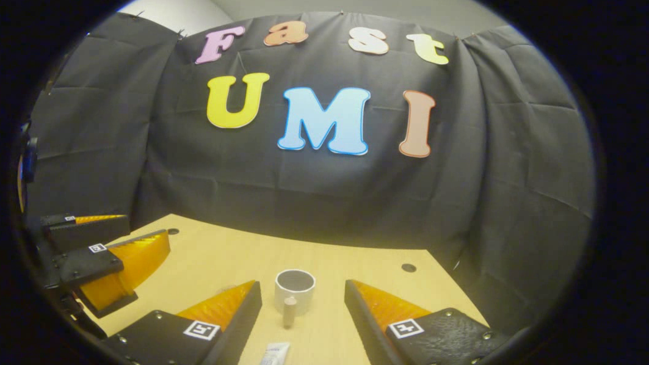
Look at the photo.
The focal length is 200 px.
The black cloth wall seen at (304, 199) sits 73.8 centimeters from the camera.
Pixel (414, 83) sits 67.6 centimeters from the camera.
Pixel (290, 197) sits 74.3 centimeters from the camera.
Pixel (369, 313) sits 8.6 centimeters from the camera.
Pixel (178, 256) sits 41.8 centimeters from the camera.
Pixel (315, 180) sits 72.9 centimeters from the camera.
